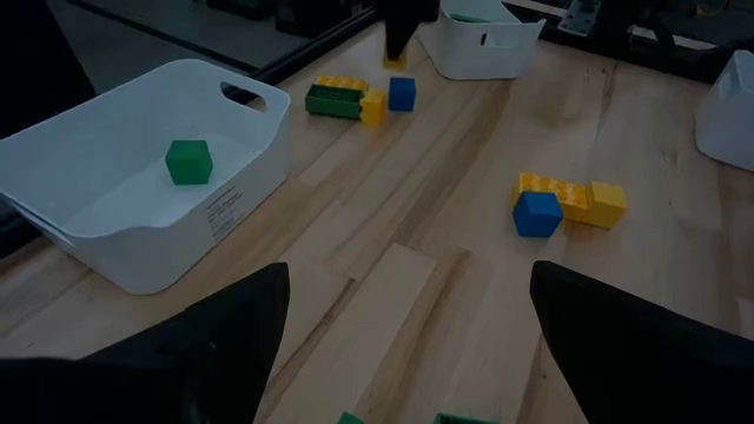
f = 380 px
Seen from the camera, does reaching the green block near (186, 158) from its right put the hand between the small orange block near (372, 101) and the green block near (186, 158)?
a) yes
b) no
a

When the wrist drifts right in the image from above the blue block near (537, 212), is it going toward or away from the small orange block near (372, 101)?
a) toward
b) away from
b

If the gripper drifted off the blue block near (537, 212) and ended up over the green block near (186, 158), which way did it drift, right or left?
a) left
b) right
a

